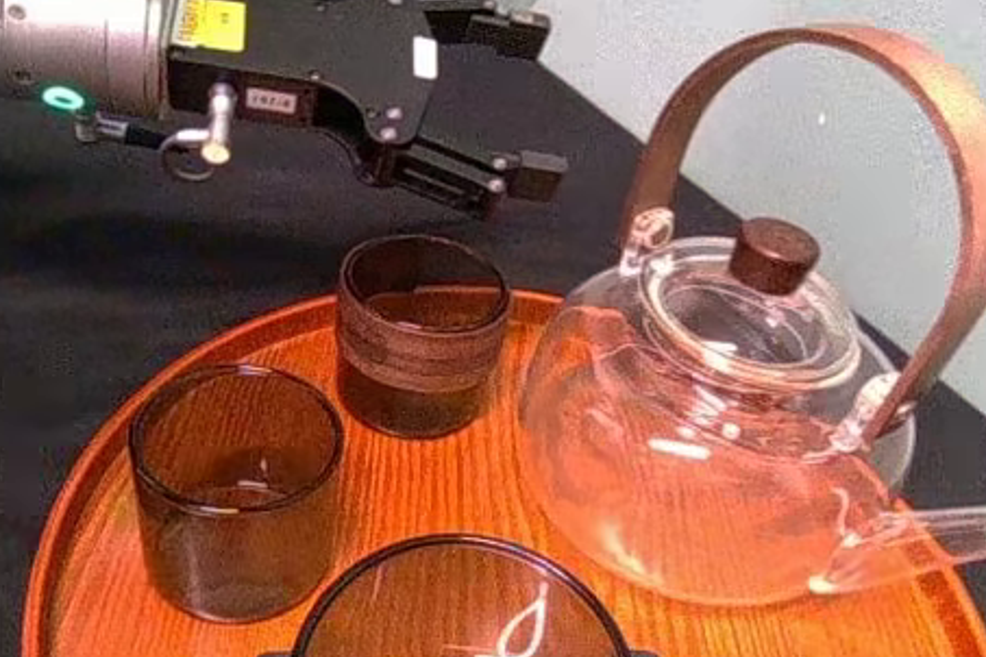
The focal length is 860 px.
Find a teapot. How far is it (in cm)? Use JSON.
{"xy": [719, 427], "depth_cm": 27.8}
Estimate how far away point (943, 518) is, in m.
0.260
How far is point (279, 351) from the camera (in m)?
0.394
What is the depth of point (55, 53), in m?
0.295
